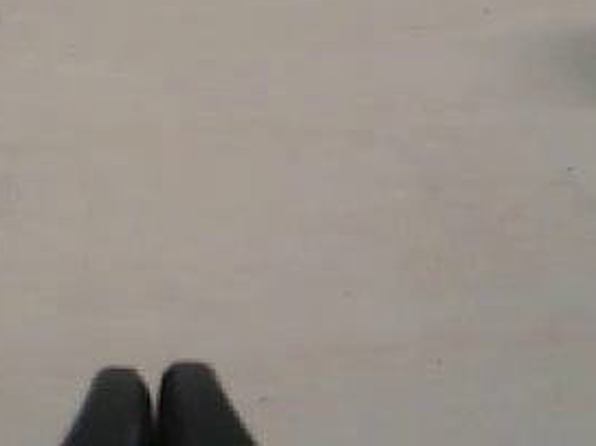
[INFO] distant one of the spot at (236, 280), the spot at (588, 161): The spot at (588, 161)
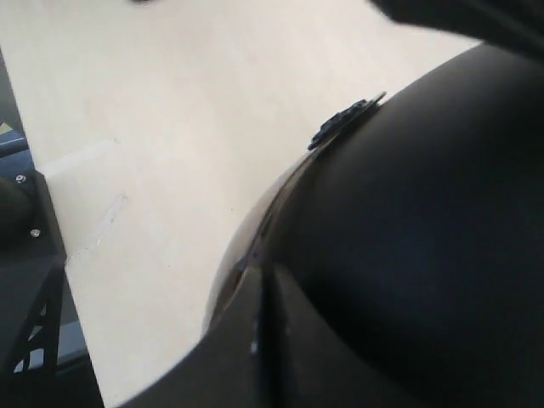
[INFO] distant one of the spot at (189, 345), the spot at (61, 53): The spot at (61, 53)
